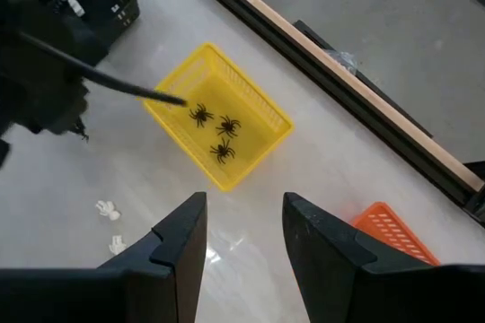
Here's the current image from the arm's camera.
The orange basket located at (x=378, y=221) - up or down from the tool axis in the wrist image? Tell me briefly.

Direction: down.

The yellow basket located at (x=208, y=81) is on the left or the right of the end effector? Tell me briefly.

Left, as far as I can tell.

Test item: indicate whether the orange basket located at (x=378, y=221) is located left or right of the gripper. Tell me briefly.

Right, that's it.

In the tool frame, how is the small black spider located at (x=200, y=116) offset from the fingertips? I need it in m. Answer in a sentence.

Go 0.04 m left, 0.03 m down and 0.29 m forward.

